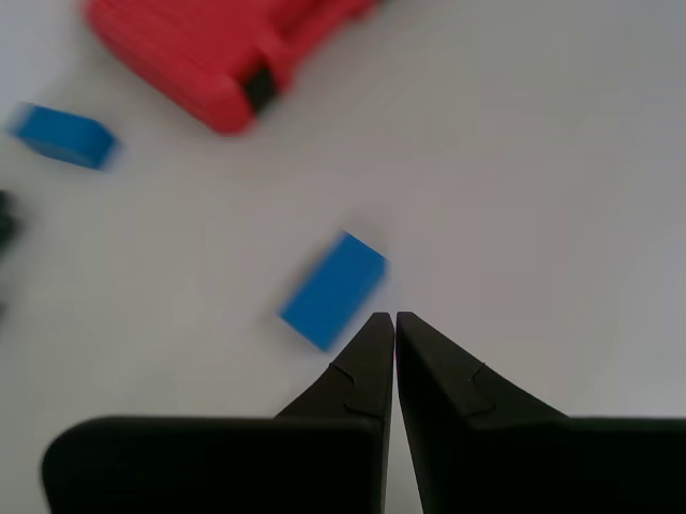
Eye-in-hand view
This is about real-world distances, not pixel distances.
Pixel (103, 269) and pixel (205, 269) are 0.08 m apart.
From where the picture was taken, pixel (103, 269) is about 0.33 m away.
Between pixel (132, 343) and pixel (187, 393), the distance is 0.06 m.
